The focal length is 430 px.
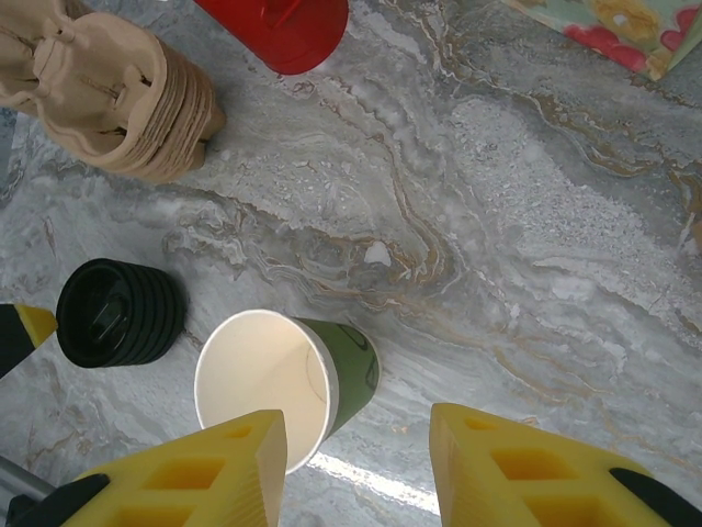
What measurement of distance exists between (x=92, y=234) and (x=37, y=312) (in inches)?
6.58

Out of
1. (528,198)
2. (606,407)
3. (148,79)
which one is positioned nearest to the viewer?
(606,407)

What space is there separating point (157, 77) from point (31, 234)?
1.110 ft

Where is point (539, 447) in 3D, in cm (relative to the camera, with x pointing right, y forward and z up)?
(3.1, 7.1, -3.0)

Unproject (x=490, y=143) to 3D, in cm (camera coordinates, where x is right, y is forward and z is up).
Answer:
(9.6, 29.7, 8.4)

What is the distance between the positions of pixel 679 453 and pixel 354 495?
20.7cm

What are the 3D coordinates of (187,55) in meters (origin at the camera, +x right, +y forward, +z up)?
(-0.167, 0.429, 0.211)

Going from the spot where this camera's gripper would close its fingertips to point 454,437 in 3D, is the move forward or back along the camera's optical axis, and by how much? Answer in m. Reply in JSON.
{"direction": "back", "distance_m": 0.019}

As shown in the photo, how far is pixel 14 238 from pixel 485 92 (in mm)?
564

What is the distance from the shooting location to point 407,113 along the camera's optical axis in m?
0.325

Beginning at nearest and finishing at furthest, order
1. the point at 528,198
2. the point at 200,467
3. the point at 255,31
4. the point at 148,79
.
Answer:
the point at 200,467 < the point at 528,198 < the point at 255,31 < the point at 148,79

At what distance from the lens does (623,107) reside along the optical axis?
265 millimetres

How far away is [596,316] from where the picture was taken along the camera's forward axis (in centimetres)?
26.1

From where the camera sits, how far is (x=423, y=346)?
11.94 inches

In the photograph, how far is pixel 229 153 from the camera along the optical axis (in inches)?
15.48

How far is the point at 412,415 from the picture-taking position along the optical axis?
0.991 feet

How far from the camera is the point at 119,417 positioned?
42.1cm

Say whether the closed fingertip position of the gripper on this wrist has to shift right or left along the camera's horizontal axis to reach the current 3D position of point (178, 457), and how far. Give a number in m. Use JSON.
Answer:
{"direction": "left", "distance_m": 0.030}

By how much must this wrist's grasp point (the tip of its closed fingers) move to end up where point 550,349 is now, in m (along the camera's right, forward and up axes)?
(0.124, 0.177, -0.019)

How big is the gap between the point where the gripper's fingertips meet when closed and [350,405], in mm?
161

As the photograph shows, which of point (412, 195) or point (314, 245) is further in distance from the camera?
point (314, 245)

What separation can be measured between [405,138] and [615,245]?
0.526 feet

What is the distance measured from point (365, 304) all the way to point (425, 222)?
7.5 cm

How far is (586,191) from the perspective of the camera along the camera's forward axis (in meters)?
0.270

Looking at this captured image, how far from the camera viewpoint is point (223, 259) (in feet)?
1.262

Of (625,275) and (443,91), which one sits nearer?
(625,275)

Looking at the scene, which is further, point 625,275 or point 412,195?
point 412,195
